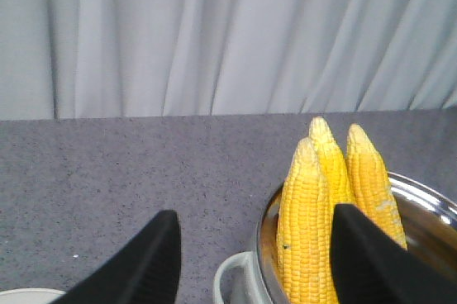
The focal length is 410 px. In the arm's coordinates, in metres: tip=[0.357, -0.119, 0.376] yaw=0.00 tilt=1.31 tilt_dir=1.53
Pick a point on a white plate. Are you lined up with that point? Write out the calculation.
White plate: at (19, 303)
Where the gripper would land if it went straight down: below the image
Gap right in the image ≈ -0.156 m
Gap up in the image ≈ 0.128 m
Image right, in the arm's axes = (cos(yaw), sin(yaw)) = (cos(0.00), sin(0.00)) = (1.000, 0.000)
Image up, in the arm's axes = (-sin(yaw), cos(yaw)) = (0.000, 1.000)
Move = gap right × image right + gap up × image up = -0.156 × (1.000, 0.000) + 0.128 × (0.000, 1.000) = (-0.156, 0.128) m
Goal = tip + move = (0.357, -0.119) + (-0.156, 0.128) = (0.201, 0.009) m
Length of the move = √((-0.156)² + 0.128²) = 0.202 m
Lined up (within 0.02 m)? 0.202 ≥ 0.02, so no
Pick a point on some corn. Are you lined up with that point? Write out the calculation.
Corn: at (366, 168)
Where the gripper would land if it went straight down: below the image
Gap right in the image ≈ 0.144 m
Gap up in the image ≈ 0.223 m
Image right, in the arm's axes = (cos(yaw), sin(yaw)) = (cos(0.00), sin(0.00)) = (1.000, 0.000)
Image up, in the arm's axes = (-sin(yaw), cos(yaw)) = (0.000, 1.000)
Move = gap right × image right + gap up × image up = 0.144 × (1.000, 0.000) + 0.223 × (0.000, 1.000) = (0.144, 0.223) m
Goal = tip + move = (0.357, -0.119) + (0.144, 0.223) = (0.501, 0.104) m
Length of the move = √(0.144² + 0.223²) = 0.265 m
Lined up (within 0.02 m)? 0.265 ≥ 0.02, so no
